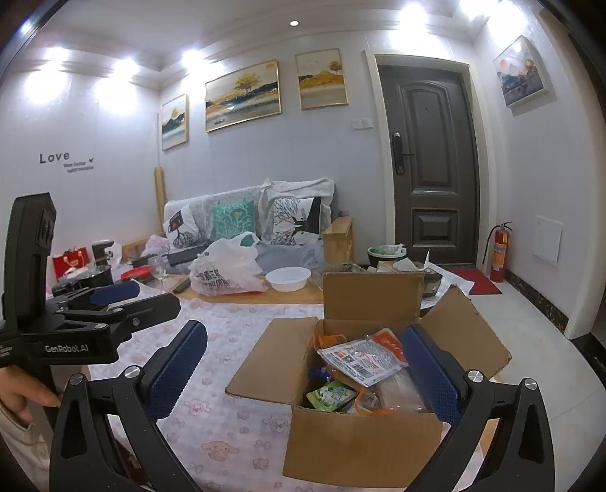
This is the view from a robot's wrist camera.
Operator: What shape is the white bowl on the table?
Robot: The white bowl is round.
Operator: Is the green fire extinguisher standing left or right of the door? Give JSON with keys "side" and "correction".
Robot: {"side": "right", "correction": "the fire extinguisher is red, not green"}
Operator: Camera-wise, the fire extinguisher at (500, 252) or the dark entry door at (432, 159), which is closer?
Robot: the fire extinguisher
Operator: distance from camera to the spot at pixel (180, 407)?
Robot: 0.9 feet
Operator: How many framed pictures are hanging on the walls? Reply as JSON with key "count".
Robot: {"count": 4}
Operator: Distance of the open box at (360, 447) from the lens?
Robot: 0.5 feet
